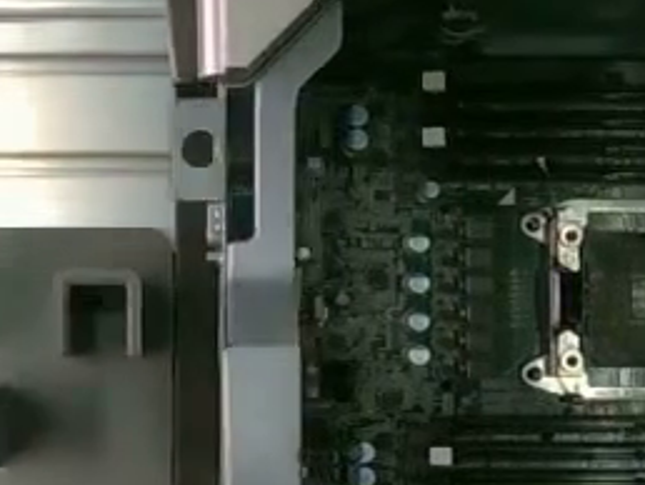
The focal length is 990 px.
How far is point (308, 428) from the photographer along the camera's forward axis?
0.365m

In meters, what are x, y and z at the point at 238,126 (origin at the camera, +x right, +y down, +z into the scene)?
(-0.020, -0.027, 0.238)

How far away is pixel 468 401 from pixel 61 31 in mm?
213

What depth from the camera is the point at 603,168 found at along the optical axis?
1.269 ft

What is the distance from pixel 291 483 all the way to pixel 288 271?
5.0cm

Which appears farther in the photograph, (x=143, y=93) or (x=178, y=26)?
(x=143, y=93)

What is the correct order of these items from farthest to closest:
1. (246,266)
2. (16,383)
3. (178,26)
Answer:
(16,383)
(178,26)
(246,266)

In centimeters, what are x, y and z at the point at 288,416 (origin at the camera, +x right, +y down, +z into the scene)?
(-0.8, 3.8, 21.6)

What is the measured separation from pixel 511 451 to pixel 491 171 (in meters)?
0.105

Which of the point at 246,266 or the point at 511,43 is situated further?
the point at 511,43

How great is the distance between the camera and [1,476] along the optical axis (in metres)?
0.364

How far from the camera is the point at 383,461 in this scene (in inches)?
14.47

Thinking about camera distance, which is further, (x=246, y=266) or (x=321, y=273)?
(x=321, y=273)

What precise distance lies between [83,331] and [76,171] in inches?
2.56

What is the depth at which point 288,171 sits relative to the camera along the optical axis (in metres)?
0.238

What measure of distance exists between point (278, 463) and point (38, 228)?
0.197 m

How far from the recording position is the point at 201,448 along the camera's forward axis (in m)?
0.364

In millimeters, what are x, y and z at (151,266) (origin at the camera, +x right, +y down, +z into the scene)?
(-67, 9, 380)

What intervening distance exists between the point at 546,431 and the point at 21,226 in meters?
0.215

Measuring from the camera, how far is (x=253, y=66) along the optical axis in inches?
9.09

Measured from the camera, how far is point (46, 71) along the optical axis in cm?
38.7

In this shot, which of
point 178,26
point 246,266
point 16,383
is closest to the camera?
point 246,266

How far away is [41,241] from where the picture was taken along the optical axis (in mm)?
376
